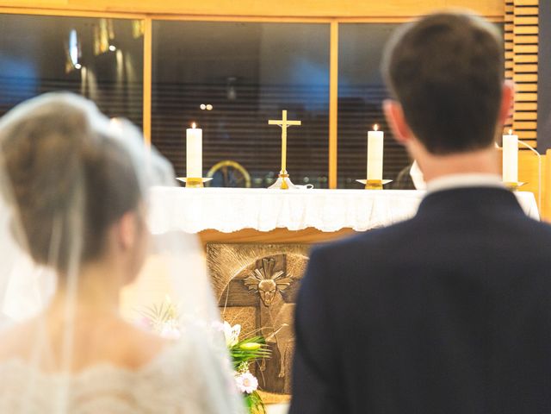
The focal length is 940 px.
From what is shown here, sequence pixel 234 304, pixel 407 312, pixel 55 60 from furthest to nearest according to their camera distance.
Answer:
pixel 55 60
pixel 234 304
pixel 407 312

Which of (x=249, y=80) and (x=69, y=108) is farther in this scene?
(x=249, y=80)

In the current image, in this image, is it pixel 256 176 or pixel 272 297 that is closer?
pixel 272 297

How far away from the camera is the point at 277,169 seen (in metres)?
8.22

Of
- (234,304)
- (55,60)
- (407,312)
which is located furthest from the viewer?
(55,60)

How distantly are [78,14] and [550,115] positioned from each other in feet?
13.1

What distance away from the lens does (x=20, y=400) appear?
1.51 meters

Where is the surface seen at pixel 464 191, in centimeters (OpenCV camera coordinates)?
(30, -2, 148)

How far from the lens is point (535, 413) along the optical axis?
1443 millimetres

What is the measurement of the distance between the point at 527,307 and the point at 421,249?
182 mm

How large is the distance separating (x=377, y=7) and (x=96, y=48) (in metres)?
2.45

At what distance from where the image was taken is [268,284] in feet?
18.2

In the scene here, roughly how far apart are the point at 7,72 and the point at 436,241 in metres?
7.22

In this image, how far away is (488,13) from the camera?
8.01 metres

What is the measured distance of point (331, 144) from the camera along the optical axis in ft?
26.8

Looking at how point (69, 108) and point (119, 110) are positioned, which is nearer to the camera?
point (69, 108)

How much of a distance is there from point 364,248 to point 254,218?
3.76 meters

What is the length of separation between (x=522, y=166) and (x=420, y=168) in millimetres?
5619

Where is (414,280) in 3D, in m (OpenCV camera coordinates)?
(0.21, 0.11, 1.41)

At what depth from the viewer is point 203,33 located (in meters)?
8.26

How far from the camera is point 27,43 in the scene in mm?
8109

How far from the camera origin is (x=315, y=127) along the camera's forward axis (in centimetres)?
823

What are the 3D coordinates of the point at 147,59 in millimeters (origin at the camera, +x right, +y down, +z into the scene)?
(-1114, -1287, 8164)
